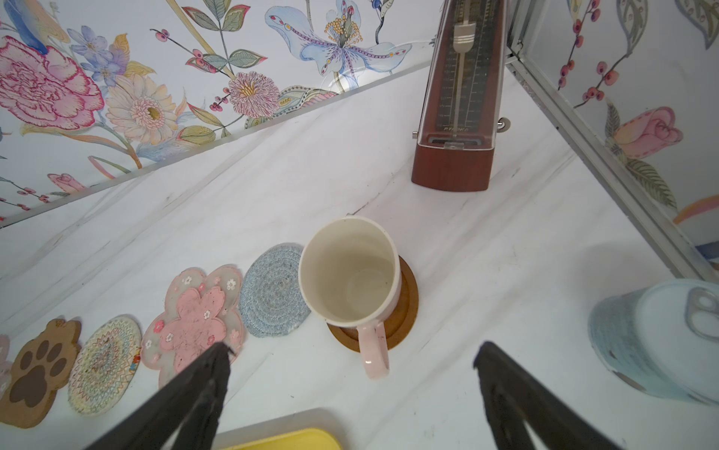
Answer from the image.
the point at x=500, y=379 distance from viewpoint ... 3 inches.
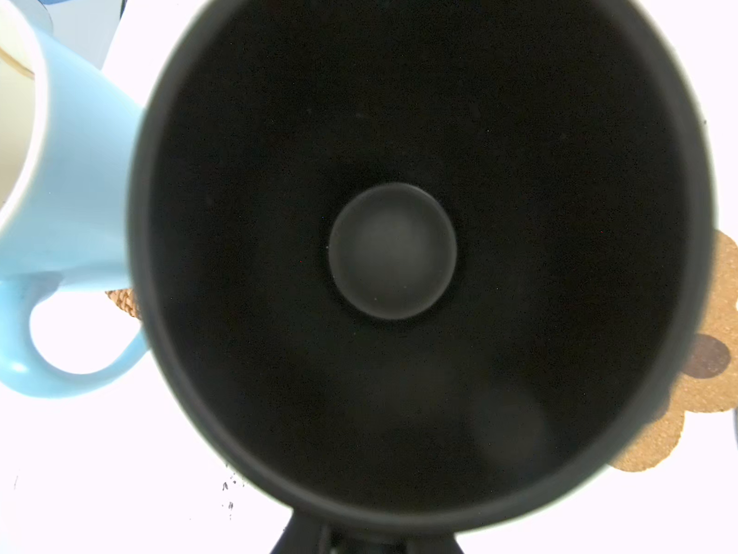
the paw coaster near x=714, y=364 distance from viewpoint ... 6 inches.
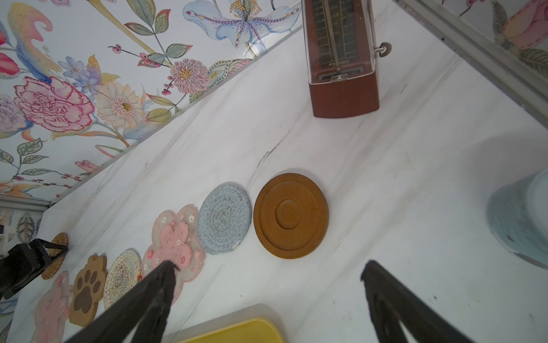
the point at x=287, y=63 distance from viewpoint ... 15 inches.
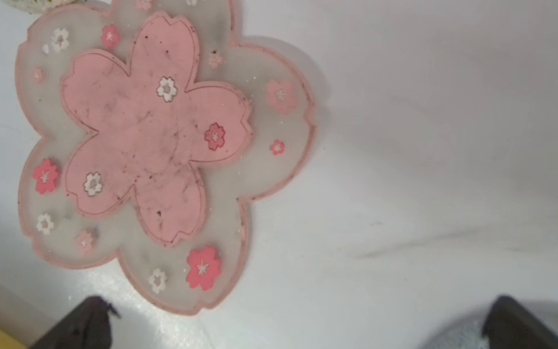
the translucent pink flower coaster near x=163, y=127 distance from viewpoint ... 7 inches.
